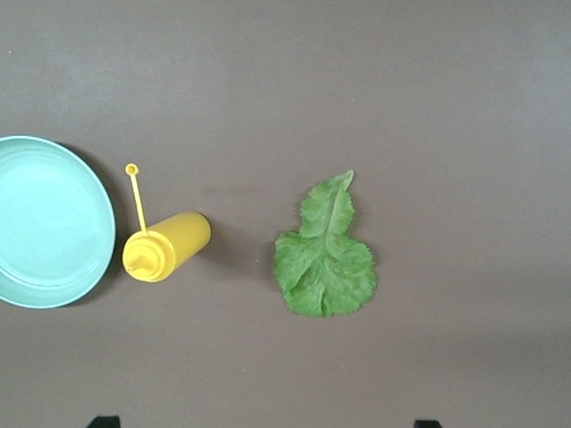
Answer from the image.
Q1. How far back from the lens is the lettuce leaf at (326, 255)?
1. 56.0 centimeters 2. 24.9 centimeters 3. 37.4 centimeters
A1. 1

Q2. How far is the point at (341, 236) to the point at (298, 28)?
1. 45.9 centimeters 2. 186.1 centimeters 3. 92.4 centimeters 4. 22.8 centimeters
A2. 4

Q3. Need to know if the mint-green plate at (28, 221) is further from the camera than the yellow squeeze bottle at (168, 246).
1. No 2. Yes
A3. 2

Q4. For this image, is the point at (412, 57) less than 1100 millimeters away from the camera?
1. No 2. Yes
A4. 2

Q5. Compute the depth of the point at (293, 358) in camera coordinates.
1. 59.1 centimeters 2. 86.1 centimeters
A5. 1

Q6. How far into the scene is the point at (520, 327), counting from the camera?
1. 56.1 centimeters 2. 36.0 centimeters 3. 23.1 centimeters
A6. 1

